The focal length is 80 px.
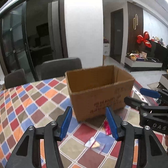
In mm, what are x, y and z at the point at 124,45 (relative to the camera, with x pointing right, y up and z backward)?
(1247, 1261, -2084)

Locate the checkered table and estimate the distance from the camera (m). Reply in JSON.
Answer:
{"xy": [25, 103], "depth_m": 0.379}

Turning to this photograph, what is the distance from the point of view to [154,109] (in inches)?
2.71

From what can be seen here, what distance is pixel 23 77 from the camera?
61.2cm

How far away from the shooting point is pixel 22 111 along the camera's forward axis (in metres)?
0.331

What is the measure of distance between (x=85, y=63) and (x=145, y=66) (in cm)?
202.6

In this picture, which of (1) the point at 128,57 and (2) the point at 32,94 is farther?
(1) the point at 128,57

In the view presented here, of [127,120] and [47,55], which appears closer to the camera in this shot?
[127,120]

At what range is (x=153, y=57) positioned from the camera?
2.068 metres

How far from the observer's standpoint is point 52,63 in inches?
24.51

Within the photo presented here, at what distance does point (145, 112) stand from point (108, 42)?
367.0cm

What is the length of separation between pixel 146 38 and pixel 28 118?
307.7 centimetres

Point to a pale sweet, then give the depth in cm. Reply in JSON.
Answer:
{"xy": [94, 144], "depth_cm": 20.2}

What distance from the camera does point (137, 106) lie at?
0.104 m

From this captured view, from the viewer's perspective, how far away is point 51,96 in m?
0.415

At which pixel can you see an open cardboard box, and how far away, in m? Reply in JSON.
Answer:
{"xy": [100, 93], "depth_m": 0.220}

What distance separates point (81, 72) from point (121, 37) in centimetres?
271.5

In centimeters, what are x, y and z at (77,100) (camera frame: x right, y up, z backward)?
(-1.7, -4.3, -21.2)

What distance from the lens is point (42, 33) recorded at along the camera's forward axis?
1784 mm

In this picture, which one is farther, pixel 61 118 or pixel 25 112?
pixel 25 112
